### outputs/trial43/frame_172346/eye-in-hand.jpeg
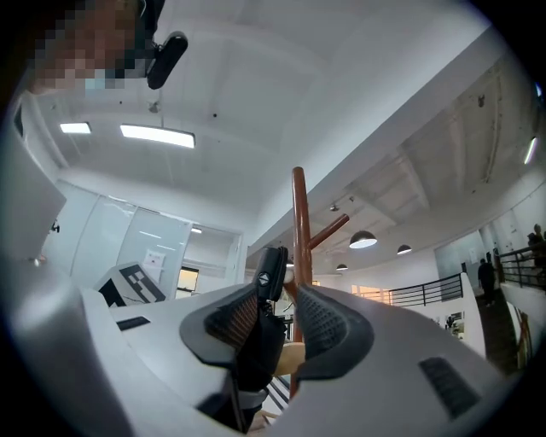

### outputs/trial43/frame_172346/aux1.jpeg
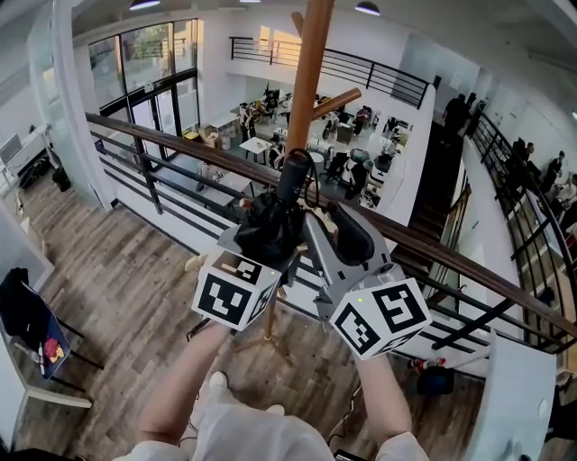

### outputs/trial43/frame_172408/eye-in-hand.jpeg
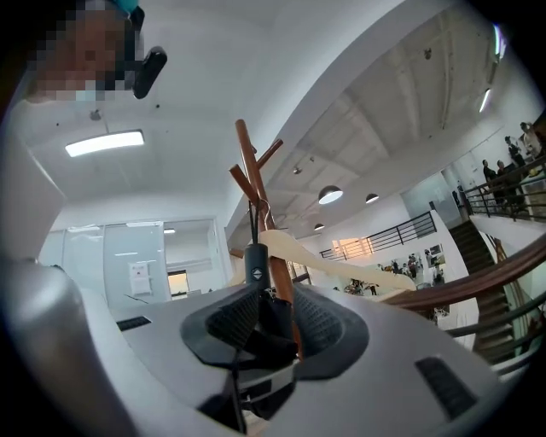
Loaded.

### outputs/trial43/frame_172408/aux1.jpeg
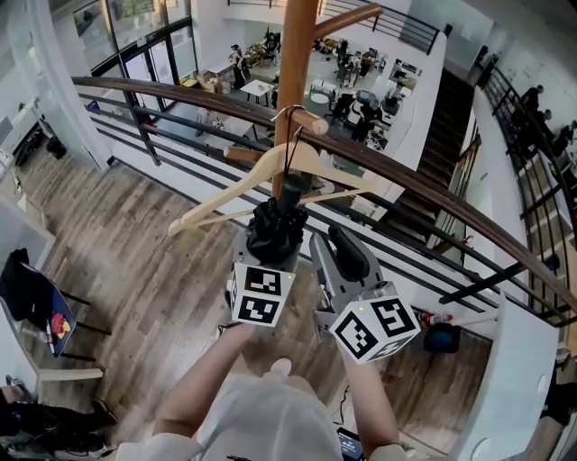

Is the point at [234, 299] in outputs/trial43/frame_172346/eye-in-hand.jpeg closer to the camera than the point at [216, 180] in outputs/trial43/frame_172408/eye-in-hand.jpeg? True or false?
True.
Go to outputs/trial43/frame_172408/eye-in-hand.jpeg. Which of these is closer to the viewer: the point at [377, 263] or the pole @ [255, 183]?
pole @ [255, 183]
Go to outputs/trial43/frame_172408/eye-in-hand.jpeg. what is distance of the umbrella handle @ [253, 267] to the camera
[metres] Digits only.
0.17
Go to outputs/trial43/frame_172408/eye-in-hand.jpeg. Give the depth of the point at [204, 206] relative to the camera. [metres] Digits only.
2.42
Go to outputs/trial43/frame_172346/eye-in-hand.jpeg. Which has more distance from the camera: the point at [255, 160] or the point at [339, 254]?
point at [339, 254]
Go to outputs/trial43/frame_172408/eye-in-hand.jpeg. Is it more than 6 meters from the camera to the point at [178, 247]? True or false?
False.
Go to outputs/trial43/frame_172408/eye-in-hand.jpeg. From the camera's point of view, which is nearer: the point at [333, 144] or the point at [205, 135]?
point at [205, 135]
